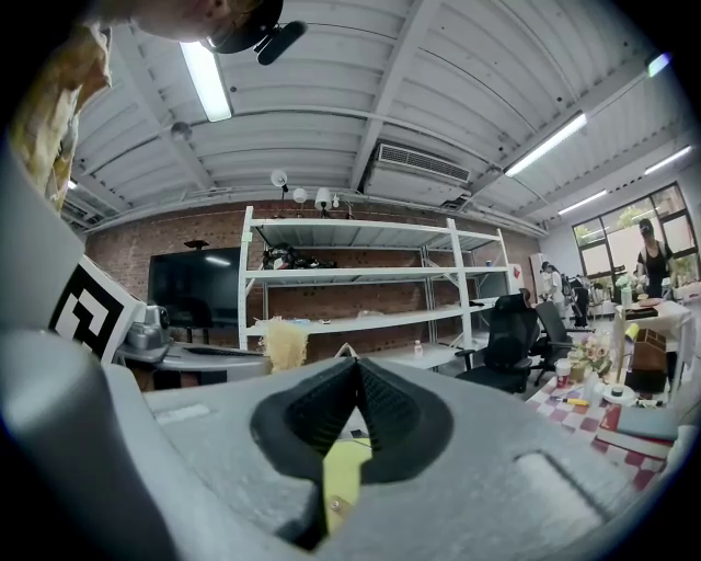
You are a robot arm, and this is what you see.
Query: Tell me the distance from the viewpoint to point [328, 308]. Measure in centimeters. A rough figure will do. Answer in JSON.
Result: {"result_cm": 185}
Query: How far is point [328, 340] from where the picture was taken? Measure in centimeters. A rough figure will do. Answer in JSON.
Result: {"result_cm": 177}
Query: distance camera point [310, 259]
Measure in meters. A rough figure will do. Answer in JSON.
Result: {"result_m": 1.34}
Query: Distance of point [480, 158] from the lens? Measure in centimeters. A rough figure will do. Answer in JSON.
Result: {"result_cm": 171}
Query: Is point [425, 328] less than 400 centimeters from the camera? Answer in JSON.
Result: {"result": true}
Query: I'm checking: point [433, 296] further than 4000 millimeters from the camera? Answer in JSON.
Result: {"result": false}
